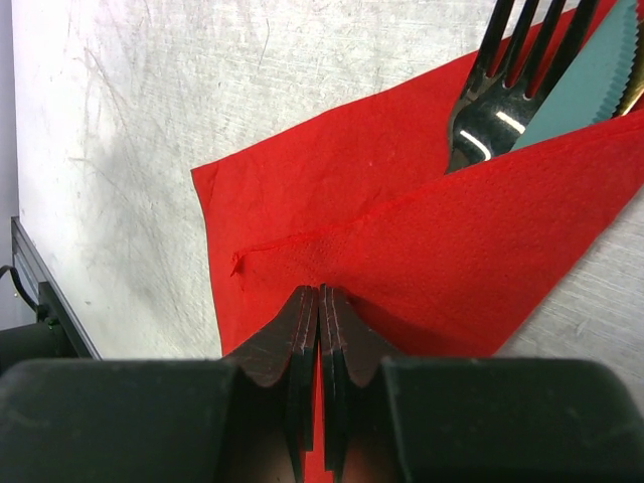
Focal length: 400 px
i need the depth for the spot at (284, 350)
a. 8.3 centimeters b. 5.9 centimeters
a
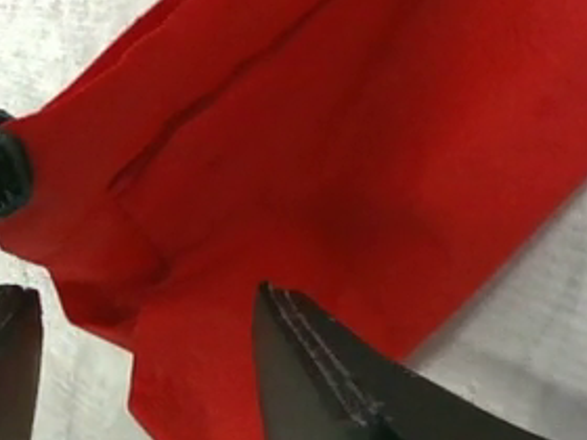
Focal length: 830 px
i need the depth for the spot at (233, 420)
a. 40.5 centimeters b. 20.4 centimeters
b
